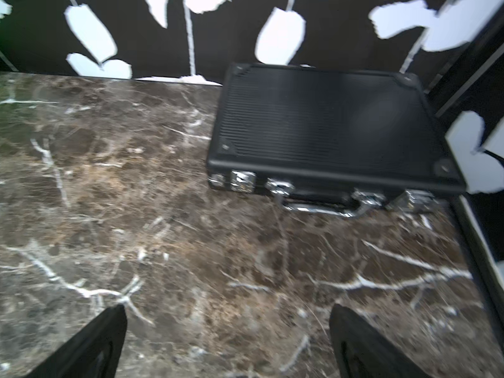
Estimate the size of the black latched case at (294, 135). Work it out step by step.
True size ≈ 29.0 cm
Opposite edges: (213, 131), (446, 145)
Apparent size = sqrt((446 - 213)^2 + (145 - 131)^2) = 233 px
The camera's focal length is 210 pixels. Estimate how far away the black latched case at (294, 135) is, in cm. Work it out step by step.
Depth = focal length * true size / apparent size = 210 * 29.0 / 233 = 26.1 cm
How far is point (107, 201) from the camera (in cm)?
30.2
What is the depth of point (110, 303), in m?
0.239
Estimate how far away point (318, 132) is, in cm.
27.6
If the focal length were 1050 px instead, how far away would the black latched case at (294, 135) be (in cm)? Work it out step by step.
Depth = focal length * true size / apparent size = 1050 * 29.0 / 233 = 130.7 cm
